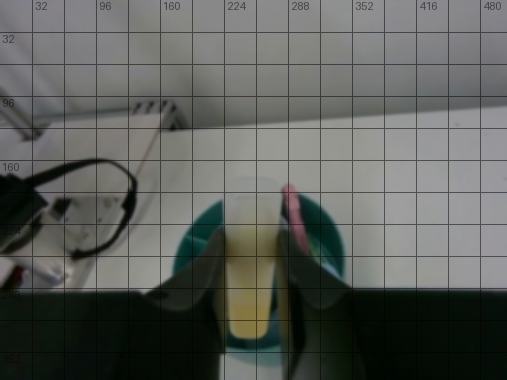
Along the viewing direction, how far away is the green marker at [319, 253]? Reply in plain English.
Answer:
That's 0.294 m.
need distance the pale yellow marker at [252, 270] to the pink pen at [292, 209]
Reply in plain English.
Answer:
Approximately 0.135 m.
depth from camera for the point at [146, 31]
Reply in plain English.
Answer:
Approximately 0.529 m.
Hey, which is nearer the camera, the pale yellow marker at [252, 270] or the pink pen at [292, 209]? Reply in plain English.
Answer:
Looks like the pale yellow marker.
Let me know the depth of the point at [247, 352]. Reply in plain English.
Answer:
Roughly 0.222 m from the viewpoint.
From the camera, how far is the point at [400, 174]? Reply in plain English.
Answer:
It's 0.395 m away.
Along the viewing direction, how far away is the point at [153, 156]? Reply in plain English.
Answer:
Approximately 0.523 m.
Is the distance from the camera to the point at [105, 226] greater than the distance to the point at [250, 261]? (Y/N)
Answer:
Y.
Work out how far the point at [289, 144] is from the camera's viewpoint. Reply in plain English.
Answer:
Depth: 0.471 m.
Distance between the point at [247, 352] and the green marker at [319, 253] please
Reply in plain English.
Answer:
Around 0.112 m, point to point.
